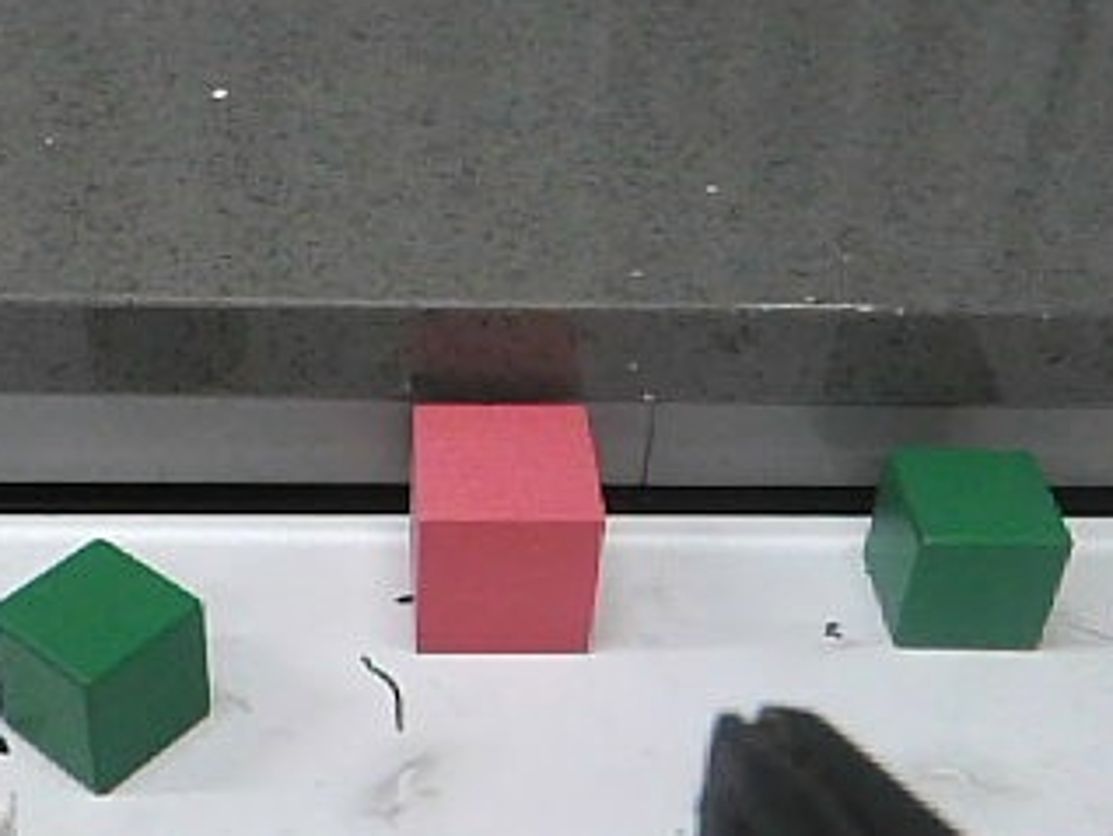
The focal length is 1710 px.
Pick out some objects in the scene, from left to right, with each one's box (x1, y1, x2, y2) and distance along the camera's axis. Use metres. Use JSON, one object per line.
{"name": "red block", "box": [413, 406, 606, 654], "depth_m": 0.537}
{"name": "green cube", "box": [864, 448, 1071, 651], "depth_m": 0.550}

